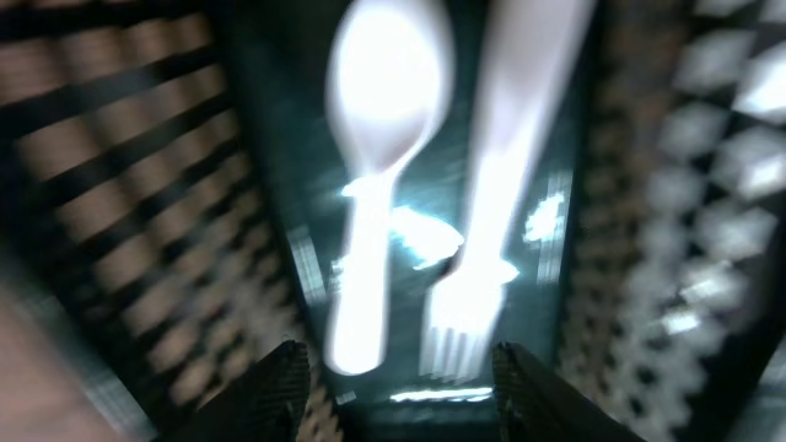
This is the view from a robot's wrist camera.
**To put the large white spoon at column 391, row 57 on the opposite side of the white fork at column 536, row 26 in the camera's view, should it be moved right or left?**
Right.

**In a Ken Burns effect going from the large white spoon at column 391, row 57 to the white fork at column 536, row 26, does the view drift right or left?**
Right.

